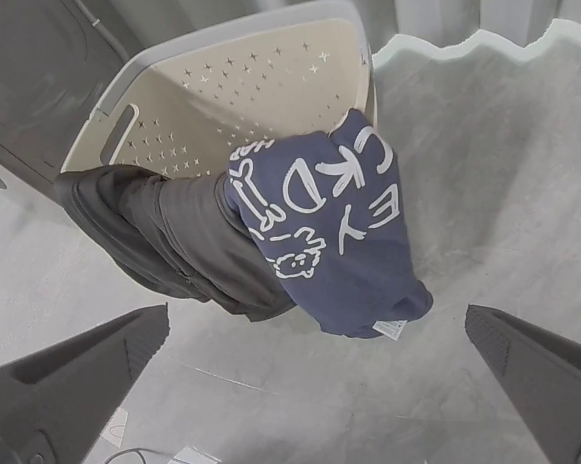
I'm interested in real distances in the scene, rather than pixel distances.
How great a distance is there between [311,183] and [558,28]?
2.871ft

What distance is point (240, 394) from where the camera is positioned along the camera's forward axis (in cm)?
53.2

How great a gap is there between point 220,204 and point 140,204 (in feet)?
0.32

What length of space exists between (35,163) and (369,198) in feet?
2.18

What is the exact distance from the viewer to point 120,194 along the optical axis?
31.1 cm

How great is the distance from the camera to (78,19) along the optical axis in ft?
1.75

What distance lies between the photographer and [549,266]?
1.382ft

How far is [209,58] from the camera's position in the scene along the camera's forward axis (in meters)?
0.41

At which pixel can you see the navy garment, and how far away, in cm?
(329, 219), 22.3 cm

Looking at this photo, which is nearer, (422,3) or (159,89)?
(159,89)

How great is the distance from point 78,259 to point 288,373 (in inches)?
26.19

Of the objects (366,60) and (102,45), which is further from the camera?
(102,45)

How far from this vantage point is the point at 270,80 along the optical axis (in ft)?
1.44

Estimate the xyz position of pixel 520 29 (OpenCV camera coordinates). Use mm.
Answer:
(537, -438, 517)

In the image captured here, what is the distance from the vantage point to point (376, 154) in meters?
0.21

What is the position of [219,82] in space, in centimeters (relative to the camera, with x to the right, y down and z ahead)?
(-11.6, -23.1, 45.6)

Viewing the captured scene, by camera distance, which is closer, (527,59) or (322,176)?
(322,176)

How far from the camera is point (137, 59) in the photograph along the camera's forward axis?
41.6 cm
